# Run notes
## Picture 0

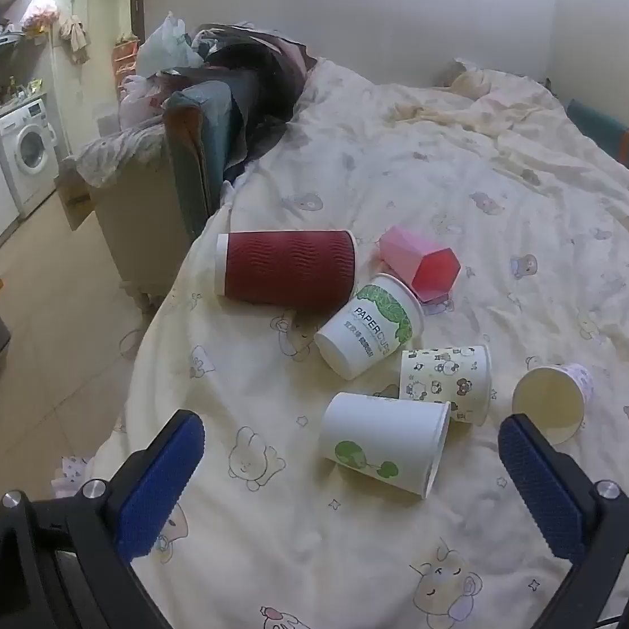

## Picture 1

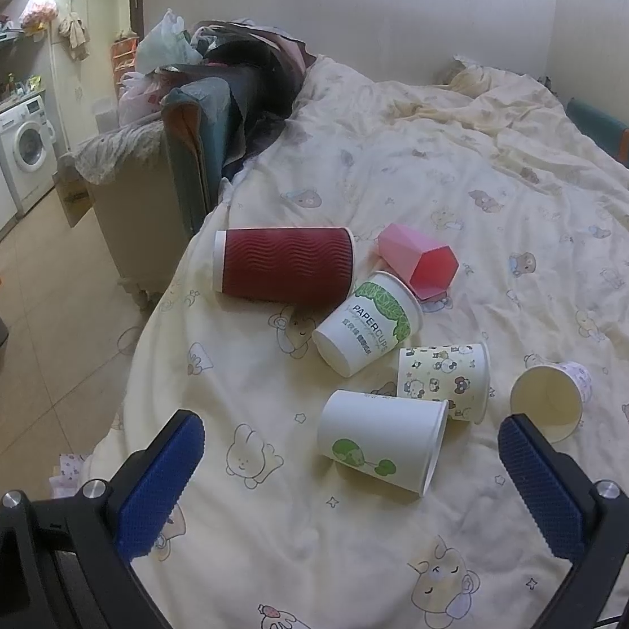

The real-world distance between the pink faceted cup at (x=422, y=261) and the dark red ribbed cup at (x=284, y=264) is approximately fifteen centimetres.
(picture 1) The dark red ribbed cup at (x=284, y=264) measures seven centimetres across.
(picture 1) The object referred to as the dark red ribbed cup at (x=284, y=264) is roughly twelve centimetres long.
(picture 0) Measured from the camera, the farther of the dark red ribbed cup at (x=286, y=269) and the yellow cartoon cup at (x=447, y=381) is the dark red ribbed cup.
